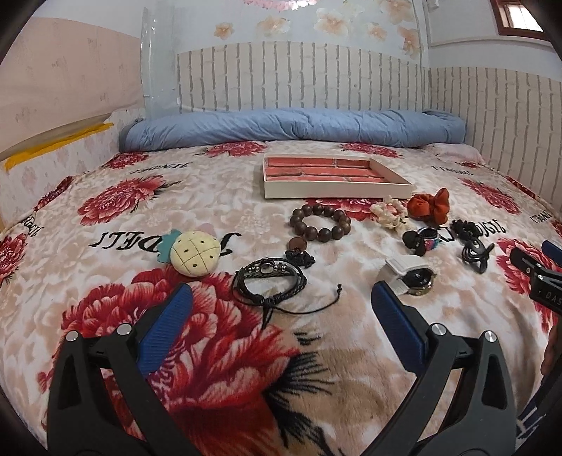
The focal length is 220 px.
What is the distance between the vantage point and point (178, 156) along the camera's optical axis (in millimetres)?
784

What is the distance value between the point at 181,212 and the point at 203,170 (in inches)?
10.15

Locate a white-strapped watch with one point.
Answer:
(409, 272)

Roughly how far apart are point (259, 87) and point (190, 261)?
1331mm

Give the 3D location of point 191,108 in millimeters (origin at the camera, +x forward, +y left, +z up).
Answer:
(1215, 595, 766)

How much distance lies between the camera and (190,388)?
11.5 cm

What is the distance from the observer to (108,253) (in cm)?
25.7

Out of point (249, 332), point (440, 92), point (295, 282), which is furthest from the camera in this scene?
point (440, 92)

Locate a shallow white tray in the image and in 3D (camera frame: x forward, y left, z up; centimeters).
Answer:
[337,191], at (40.9, -10.9, 6.2)

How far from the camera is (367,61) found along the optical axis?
1.087 metres

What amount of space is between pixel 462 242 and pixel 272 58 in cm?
139.7

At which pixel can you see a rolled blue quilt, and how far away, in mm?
(291,127), 937 mm

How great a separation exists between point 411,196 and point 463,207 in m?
0.157

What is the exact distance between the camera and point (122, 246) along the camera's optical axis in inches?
10.83

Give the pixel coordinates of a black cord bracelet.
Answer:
[268,276]

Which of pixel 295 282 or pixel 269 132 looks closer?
pixel 295 282

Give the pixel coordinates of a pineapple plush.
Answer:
[195,253]

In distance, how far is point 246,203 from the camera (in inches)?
15.64

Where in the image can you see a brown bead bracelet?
(319,221)

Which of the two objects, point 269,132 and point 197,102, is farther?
point 197,102

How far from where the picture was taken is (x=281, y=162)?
0.602 metres

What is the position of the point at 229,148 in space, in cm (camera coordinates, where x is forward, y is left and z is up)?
(82.2, 20.8, 30.3)

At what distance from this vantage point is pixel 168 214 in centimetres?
36.1
